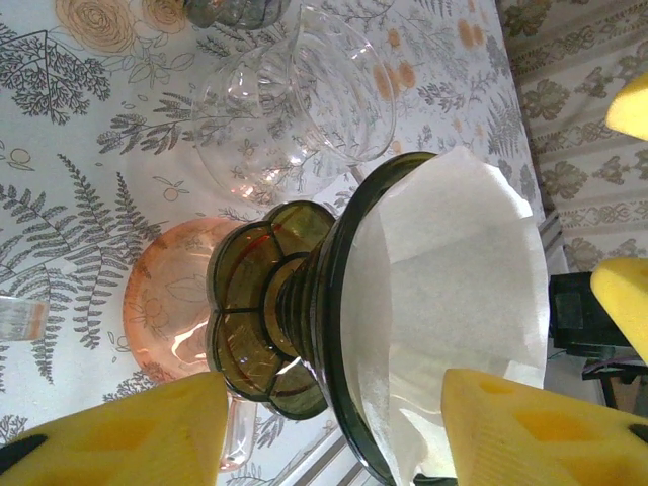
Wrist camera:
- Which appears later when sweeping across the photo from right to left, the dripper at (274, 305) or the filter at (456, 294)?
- The dripper.
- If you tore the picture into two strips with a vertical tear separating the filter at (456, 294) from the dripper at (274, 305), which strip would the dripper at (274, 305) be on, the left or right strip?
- Left.
